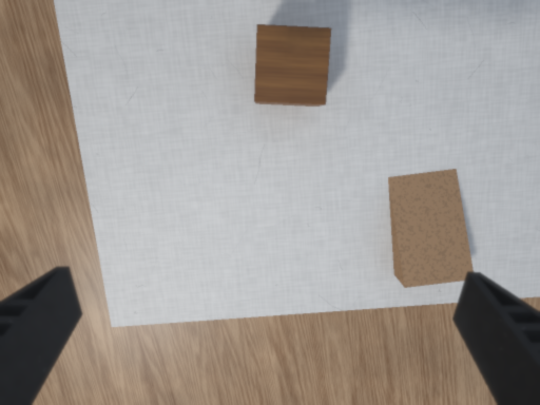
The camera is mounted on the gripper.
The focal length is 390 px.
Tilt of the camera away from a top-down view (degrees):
12°
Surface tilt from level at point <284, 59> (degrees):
0°
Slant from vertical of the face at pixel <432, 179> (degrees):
73°
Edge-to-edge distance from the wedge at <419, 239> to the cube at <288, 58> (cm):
7.5 cm
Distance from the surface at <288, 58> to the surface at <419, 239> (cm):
16.1 cm
